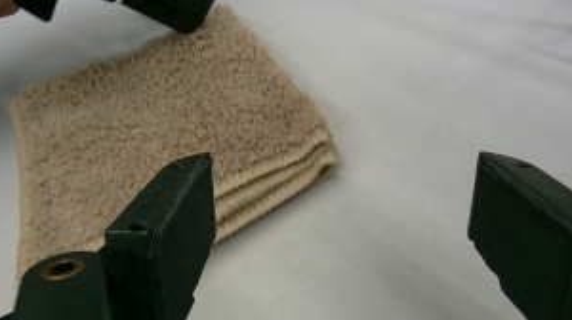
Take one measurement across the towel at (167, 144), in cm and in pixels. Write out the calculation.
Physical size ≈ 13.2 cm
Endpoints: (22, 208), (296, 89)
Apparent size = √((296 - 22)² + (208 - 89)²) = 299 px
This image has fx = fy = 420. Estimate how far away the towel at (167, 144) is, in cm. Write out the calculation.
Depth = focal length × physical size / apparent size = 420 × 13.2 / 299 = 18.5 cm
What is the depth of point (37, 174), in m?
0.189
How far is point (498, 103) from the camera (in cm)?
18.1
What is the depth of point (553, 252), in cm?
7.0
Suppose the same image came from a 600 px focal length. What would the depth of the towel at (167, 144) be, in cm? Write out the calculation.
Depth = focal length × physical size / apparent size = 600 × 13.2 / 299 = 26.5 cm
